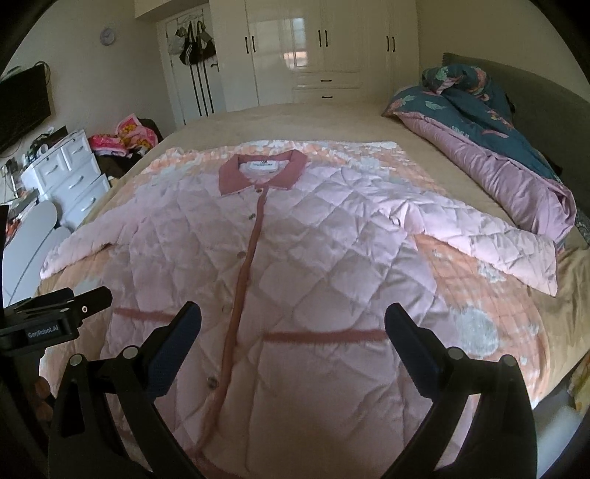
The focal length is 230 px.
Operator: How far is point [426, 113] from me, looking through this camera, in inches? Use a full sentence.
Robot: Point [426, 113] is at a depth of 29.9 inches.
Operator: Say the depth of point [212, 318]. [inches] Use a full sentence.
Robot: In camera coordinates, point [212, 318] has a depth of 10.3 inches.
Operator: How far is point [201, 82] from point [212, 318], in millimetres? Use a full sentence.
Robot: Measured point to point, point [201, 82] and point [212, 318] are 3445 millimetres apart.
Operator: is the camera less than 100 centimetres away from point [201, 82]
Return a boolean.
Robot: false
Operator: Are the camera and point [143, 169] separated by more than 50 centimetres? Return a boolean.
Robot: true
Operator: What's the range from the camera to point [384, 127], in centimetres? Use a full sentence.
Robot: The distance between the lens and point [384, 127] is 95.1 centimetres.
